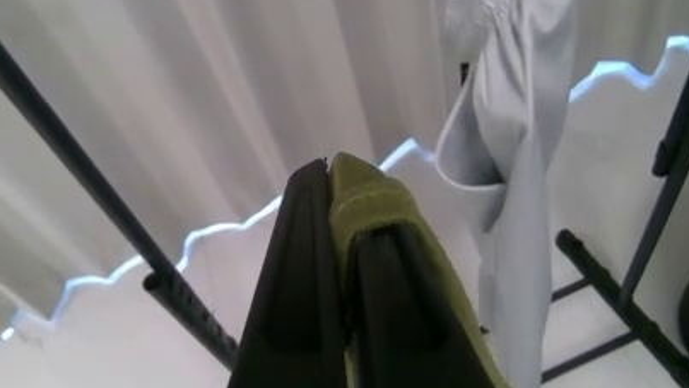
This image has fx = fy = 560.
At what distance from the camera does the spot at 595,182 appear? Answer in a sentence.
The depth of the spot at 595,182 is 1.46 metres.
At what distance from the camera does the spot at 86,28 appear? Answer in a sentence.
The depth of the spot at 86,28 is 1.02 metres.
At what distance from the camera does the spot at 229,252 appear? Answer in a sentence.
The depth of the spot at 229,252 is 1.55 metres.
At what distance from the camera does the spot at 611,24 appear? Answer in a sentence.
The depth of the spot at 611,24 is 1.55 metres.
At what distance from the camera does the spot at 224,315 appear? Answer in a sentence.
The depth of the spot at 224,315 is 1.42 metres.
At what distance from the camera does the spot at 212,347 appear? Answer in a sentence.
The depth of the spot at 212,347 is 0.74 metres.
